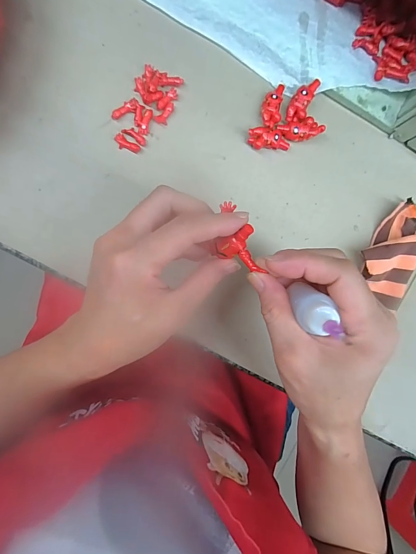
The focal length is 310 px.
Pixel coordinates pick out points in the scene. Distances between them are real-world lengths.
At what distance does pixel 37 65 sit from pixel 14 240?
0.152m

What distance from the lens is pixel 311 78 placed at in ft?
0.939

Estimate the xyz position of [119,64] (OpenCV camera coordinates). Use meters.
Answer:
(-0.080, -0.191, 0.280)

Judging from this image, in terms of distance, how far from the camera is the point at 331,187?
306 millimetres

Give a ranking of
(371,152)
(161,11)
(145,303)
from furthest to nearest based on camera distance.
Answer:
1. (371,152)
2. (161,11)
3. (145,303)

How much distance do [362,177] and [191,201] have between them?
0.204 metres

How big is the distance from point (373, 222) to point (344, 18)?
185 millimetres

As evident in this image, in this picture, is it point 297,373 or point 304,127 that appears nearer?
point 297,373

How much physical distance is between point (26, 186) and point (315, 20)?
0.297 meters

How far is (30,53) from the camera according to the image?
0.267 m

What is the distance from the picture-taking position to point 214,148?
0.292m

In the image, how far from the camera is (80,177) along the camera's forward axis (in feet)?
0.936

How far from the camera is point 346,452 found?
20.9 cm

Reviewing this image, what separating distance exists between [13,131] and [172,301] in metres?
0.219

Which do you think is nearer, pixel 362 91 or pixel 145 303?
pixel 145 303

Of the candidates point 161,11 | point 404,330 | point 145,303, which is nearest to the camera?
point 145,303

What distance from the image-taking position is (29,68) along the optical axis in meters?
0.268

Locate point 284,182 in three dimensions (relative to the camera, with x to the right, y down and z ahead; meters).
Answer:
(0.074, -0.092, 0.300)

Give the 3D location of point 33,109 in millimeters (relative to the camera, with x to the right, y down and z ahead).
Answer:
(-152, -146, 271)

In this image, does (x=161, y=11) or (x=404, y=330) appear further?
(x=404, y=330)

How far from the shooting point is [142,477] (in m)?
0.201

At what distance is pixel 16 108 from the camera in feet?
0.882

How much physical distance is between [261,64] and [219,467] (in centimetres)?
34.5
